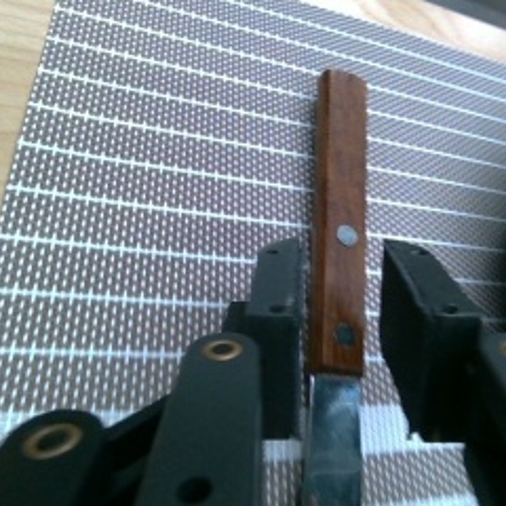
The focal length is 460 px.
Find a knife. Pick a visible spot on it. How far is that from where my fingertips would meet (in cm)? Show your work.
Where the fingertips would meet: at (340, 283), depth ≈ 11.4 cm
Knife: at (336, 323), depth ≈ 9.8 cm
Ahead = object depth − fingertip depth = 9.8 − 11.4 = -1.6 cm
Right of the fingertips ≈ -0.2 cm
Down from the fingertips ≈ 0.8 cm
Straight-line distance = √(ahead² + right² + down²) = √((-1.6)² + (-0.2)² + 0.8²) = 1.8 cm
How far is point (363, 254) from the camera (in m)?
0.109
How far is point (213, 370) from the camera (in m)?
0.064
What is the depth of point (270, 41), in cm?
16.4
